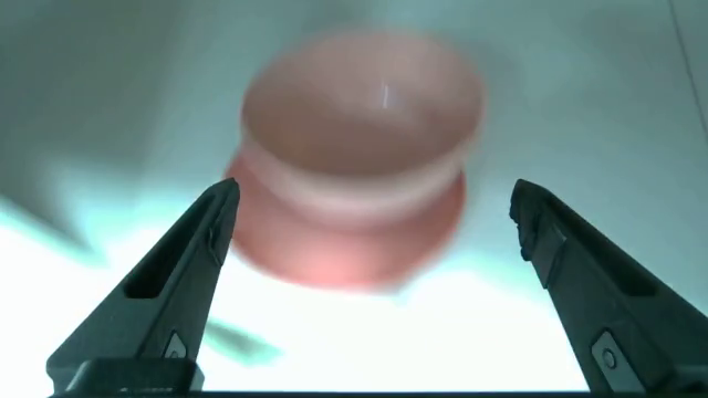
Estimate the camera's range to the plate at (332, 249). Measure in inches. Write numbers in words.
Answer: Eight inches
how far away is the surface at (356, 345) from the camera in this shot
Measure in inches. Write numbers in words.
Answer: Seven inches
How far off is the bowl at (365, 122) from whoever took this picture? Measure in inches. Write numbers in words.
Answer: Ten inches
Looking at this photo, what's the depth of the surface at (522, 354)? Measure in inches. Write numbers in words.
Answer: Seven inches
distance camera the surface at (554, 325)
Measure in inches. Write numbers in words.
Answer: Seven inches
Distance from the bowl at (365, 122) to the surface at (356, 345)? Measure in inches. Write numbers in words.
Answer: Six inches
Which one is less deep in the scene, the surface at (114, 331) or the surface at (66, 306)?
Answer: The surface at (114, 331)
